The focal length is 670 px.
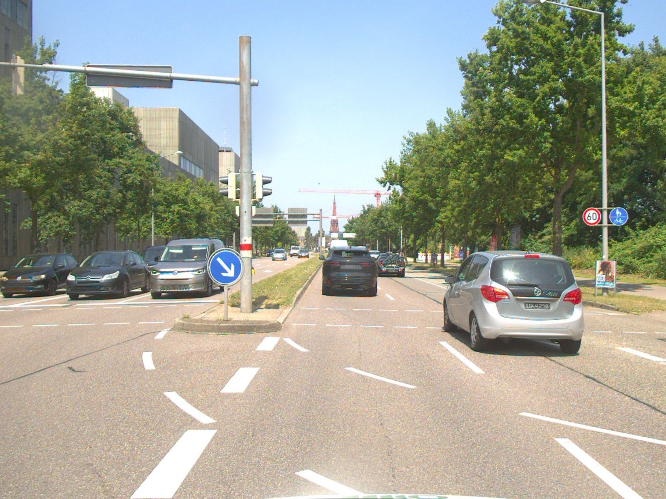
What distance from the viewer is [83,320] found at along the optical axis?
14.6 meters

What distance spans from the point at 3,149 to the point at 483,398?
2787 cm

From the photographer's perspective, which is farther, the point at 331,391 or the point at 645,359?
the point at 645,359

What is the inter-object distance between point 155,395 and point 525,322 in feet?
17.6

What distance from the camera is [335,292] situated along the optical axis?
2419cm

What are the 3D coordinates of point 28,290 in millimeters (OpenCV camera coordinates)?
(-10456, 1324, 23535)

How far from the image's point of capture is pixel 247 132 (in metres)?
15.8

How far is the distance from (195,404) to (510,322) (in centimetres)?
506

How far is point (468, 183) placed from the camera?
35903 millimetres

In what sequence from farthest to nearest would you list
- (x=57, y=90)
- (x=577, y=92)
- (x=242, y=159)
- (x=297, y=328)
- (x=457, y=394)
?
(x=57, y=90)
(x=577, y=92)
(x=242, y=159)
(x=297, y=328)
(x=457, y=394)

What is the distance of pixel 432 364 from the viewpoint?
918cm

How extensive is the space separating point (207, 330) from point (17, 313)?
716 cm

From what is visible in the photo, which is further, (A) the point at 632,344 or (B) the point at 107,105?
(B) the point at 107,105

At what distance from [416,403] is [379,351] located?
3.50 m

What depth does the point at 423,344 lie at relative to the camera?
1120cm

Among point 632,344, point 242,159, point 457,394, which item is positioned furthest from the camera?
point 242,159

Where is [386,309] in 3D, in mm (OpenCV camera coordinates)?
(1427, 1514, 17837)

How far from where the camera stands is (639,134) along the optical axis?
24247 millimetres

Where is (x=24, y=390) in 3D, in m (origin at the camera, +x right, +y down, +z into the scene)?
(-3.29, 1.43, 7.32)

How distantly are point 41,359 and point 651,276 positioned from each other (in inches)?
1136

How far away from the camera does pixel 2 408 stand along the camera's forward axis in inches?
258

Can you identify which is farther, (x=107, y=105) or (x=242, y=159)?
(x=107, y=105)

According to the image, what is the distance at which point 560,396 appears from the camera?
727 cm
